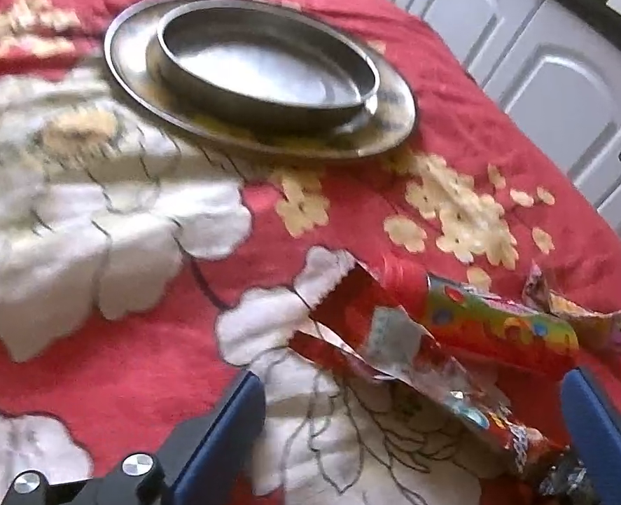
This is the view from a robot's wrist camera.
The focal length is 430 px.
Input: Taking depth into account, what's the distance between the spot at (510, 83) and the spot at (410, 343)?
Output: ~894mm.
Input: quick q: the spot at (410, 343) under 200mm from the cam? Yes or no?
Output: Yes.
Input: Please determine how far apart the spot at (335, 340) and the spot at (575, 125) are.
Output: ~796mm.
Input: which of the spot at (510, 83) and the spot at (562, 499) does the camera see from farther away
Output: The spot at (510, 83).
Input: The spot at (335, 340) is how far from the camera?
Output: ~141mm.
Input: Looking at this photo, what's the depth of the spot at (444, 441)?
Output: ~131mm.
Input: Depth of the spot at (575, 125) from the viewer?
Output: ~696mm.
